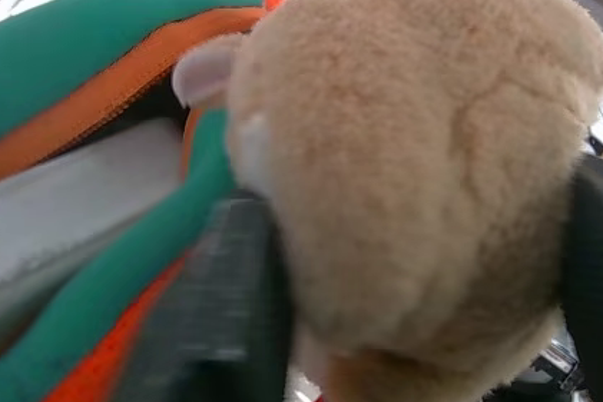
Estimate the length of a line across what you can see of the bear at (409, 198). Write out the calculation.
Actual span ~ 5.3 cm
Edges: (285, 254), (597, 114)
Apparent span = sqrt((597 - 285)**2 + (254 - 114)**2) = 342 px
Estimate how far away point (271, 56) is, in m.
0.084
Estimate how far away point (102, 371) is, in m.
0.084
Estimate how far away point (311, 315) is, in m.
0.081
